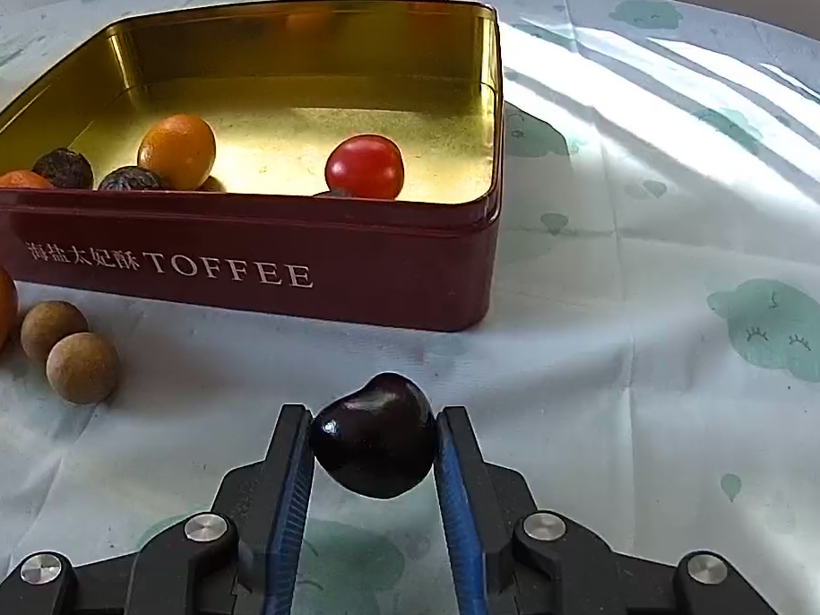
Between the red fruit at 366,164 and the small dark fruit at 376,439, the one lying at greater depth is the red fruit.
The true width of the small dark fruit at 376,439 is 1.0 inches.
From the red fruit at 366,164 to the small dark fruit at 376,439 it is 4.8 inches.
